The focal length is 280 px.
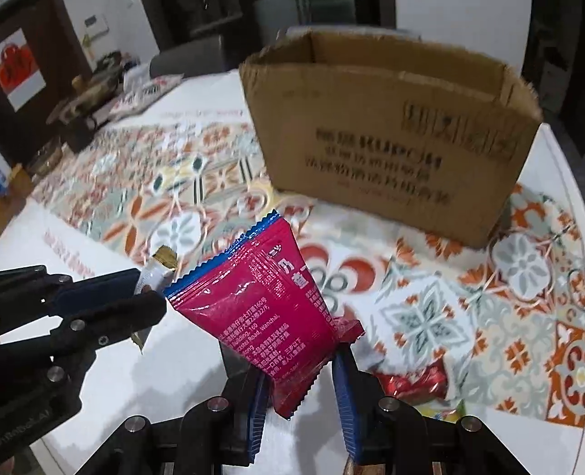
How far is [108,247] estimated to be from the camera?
12.65 inches

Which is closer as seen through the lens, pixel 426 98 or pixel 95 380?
pixel 426 98

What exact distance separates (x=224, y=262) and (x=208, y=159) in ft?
1.118

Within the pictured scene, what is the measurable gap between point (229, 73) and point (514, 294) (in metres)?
0.821

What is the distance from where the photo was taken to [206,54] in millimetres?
781

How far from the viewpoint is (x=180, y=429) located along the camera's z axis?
5.7 cm

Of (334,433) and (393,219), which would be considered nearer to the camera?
(334,433)

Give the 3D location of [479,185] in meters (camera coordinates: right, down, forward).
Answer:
(0.140, -0.045, 0.176)

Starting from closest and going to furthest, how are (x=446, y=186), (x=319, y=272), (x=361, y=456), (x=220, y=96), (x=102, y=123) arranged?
(x=361, y=456), (x=446, y=186), (x=319, y=272), (x=220, y=96), (x=102, y=123)

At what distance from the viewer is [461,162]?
17.1 cm

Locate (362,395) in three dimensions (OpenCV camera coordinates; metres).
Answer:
(0.021, 0.047, 0.073)

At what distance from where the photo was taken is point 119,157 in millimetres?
493

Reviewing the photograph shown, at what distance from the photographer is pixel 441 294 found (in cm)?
21.0

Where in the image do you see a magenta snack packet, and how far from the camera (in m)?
(262,299), 0.094 m

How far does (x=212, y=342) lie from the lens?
0.217 metres

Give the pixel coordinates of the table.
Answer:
[571, 440]

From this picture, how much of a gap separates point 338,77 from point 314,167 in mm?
100

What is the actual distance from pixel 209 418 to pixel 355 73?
19.9 centimetres

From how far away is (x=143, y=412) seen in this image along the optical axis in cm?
18.4

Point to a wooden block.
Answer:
(2, 208)
